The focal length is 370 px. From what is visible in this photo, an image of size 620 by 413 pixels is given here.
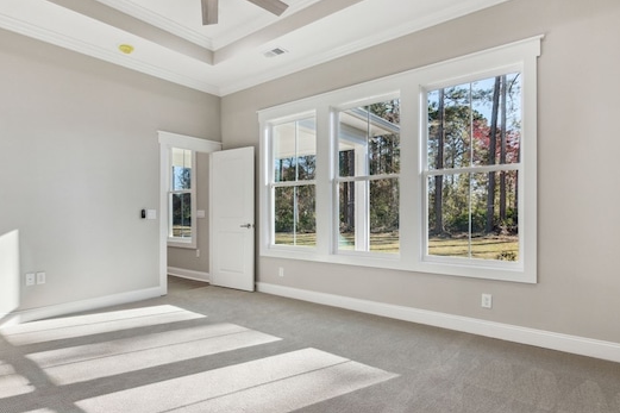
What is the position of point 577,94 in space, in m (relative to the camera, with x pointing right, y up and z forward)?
(2.07, 0.87, 3.02)

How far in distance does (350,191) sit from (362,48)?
159cm

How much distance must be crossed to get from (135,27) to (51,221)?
2.24 meters

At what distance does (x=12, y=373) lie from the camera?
8.14ft

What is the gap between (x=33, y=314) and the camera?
3697 mm

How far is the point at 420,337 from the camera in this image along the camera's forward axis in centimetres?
331

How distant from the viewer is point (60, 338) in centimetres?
318

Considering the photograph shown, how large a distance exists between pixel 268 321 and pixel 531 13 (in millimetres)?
3611

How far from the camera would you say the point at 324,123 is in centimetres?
454

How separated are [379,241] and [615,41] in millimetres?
2557

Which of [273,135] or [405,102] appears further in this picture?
[273,135]

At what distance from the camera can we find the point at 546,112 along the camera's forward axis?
314cm

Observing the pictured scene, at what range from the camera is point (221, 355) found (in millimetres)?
2858

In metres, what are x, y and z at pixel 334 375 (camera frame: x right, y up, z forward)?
(0.17, -1.15, 2.54)

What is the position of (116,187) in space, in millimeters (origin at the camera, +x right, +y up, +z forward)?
(-2347, 228, 4424)

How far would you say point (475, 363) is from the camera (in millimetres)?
2767

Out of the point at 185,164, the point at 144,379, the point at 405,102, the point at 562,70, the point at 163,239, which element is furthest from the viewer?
the point at 185,164

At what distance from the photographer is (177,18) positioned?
407 cm

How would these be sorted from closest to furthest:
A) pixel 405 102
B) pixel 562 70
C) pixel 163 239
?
pixel 562 70 → pixel 405 102 → pixel 163 239

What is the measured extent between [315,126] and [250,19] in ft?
4.56

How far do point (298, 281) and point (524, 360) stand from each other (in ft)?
8.57

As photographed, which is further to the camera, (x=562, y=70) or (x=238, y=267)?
(x=238, y=267)

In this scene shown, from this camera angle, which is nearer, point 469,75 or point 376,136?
point 469,75
